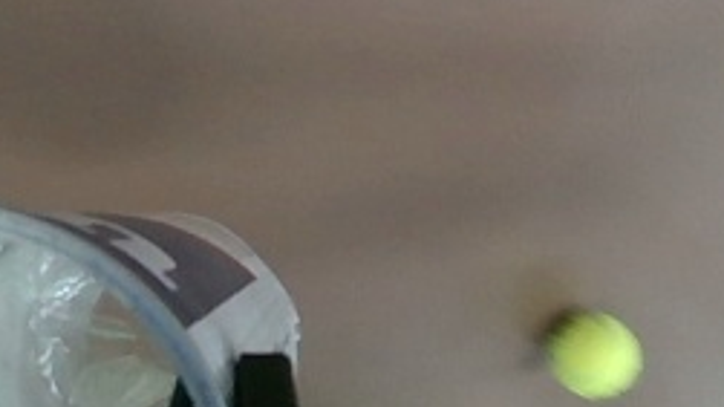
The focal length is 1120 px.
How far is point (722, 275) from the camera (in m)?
1.096
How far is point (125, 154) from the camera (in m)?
0.518
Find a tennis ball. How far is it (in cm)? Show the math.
Pixel: (595, 356)
Edges: (560, 321), (627, 388)
Apparent size = sqrt((627 - 560)^2 + (388 - 321)^2) = 95 px
True size ≈ 7.3 cm
Depth = focal length * true size / apparent size = 1120 * 7.3 / 95 = 86.1 cm
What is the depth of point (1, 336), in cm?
21.4
